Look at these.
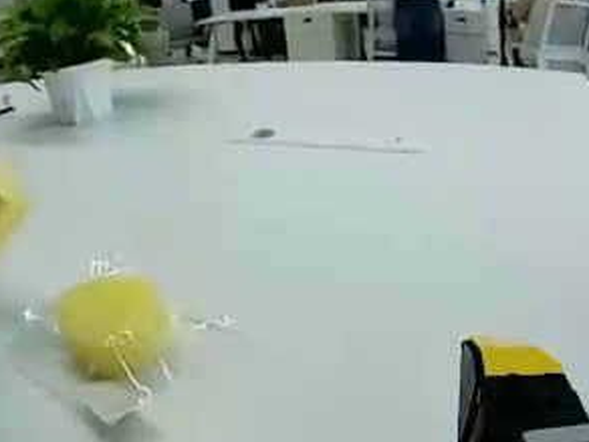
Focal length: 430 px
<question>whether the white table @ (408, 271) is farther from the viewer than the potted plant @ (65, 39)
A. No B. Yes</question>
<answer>A. No</answer>
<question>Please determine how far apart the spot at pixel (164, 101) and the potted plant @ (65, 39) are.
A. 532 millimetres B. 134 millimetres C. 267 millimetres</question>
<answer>C. 267 millimetres</answer>
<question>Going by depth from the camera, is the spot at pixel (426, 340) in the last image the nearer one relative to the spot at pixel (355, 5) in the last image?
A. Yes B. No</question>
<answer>A. Yes</answer>
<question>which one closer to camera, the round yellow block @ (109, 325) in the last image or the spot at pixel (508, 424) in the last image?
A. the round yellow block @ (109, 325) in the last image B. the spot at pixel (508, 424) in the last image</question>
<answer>B. the spot at pixel (508, 424) in the last image</answer>
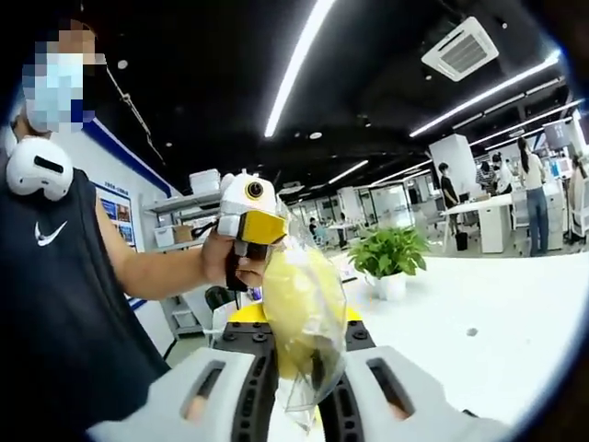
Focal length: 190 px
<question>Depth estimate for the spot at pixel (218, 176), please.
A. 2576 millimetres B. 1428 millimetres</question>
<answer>A. 2576 millimetres</answer>
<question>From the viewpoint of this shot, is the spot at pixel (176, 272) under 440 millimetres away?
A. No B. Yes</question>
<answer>B. Yes</answer>
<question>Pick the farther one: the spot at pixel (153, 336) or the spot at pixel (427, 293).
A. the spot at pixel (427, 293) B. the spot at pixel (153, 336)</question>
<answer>B. the spot at pixel (153, 336)</answer>
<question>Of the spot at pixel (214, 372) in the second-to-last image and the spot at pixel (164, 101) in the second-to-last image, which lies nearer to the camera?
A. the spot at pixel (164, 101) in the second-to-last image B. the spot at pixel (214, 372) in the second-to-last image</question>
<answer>B. the spot at pixel (214, 372) in the second-to-last image</answer>
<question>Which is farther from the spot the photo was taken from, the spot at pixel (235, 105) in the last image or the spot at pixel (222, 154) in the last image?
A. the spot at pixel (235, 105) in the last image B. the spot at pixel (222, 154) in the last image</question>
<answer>B. the spot at pixel (222, 154) in the last image</answer>
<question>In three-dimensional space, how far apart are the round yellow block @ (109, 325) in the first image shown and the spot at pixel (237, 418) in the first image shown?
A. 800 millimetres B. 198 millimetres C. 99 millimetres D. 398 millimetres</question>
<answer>C. 99 millimetres</answer>
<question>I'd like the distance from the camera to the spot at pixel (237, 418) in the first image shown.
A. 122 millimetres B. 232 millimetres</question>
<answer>B. 232 millimetres</answer>
